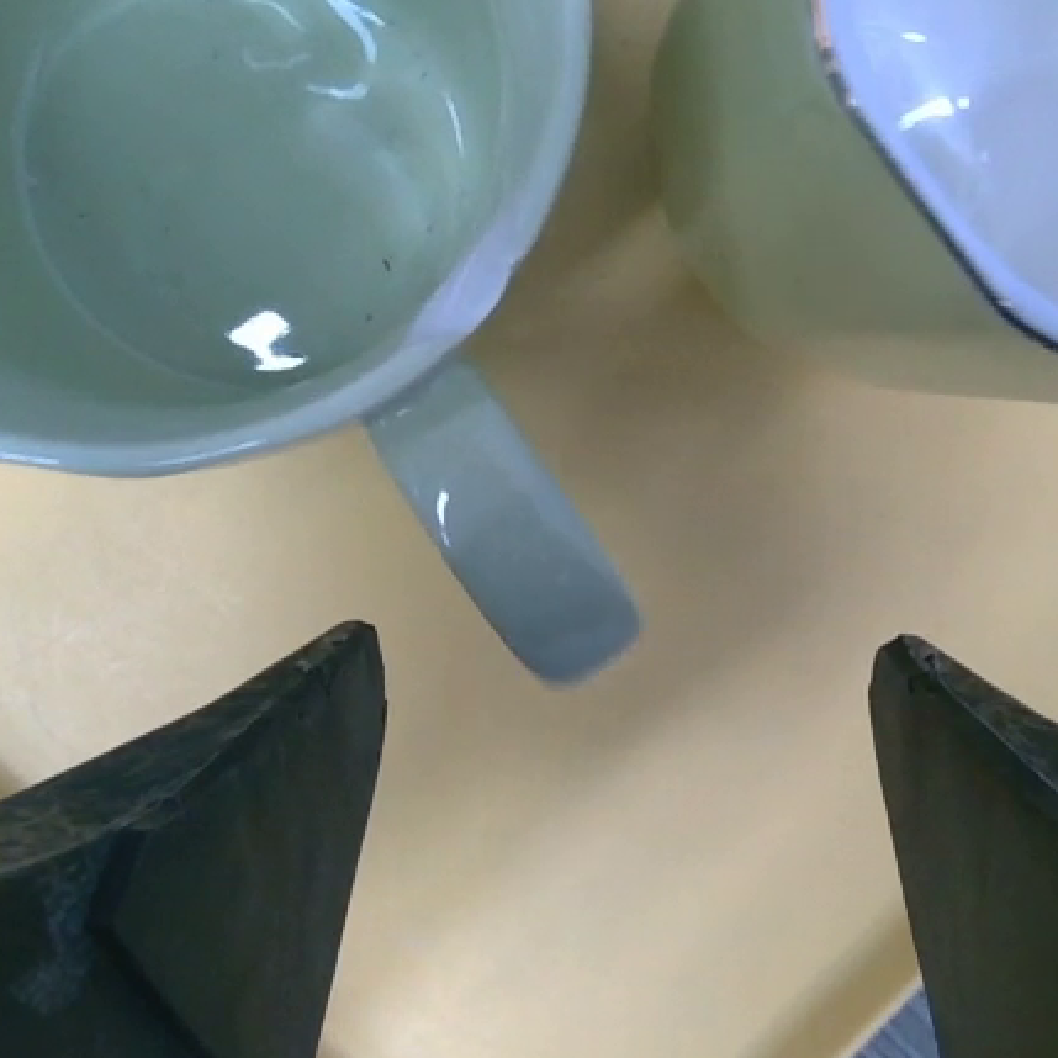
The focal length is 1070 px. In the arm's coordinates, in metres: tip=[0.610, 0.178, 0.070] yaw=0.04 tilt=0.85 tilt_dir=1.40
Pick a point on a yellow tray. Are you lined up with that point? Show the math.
Yellow tray: at (625, 930)
Spot straight below the gripper: (572, 614)
Offset right in the image ≈ 0.010 m
Offset up in the image ≈ -0.060 m
Image right, in the arm's axes = (cos(yaw), sin(yaw)) = (cos(0.04), sin(0.04)) = (0.999, 0.040)
Image up, in the arm's axes = (-sin(yaw), cos(yaw)) = (-0.040, 0.999)
Move = offset right · image right + offset up · image up = 0.010 · (0.999, 0.040) + (-0.060) · (-0.040, 0.999) = (0.012, -0.060) m
Goal = tip + move = (0.610, 0.178) + (0.012, -0.060) = (0.622, 0.118) m
Distance to move = √(0.012² + (-0.060)²) = 0.061 m
Lined up (within 0.02 m)? 0.061 ≥ 0.02, so no
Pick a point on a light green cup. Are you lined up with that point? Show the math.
Light green cup: at (87, 186)
Spot straight below the gripper: (572, 614)
Offset right in the image ≈ -0.077 m
Offset up in the image ≈ 0.071 m
Image right, in the arm's axes = (cos(yaw), sin(yaw)) = (cos(0.04), sin(0.04)) = (0.999, 0.040)
Image up, in the arm's axes = (-sin(yaw), cos(yaw)) = (-0.040, 0.999)
Move = offset right · image right + offset up · image up = -0.077 · (0.999, 0.040) + 0.071 · (-0.040, 0.999) = (-0.080, 0.068) m
Goal = tip + move = (0.610, 0.178) + (-0.080, 0.068) = (0.530, 0.246) m
Distance to move = √((-0.080)² + 0.068²) = 0.105 m
Lined up (within 0.02 m)? 0.105 ≥ 0.02, so no
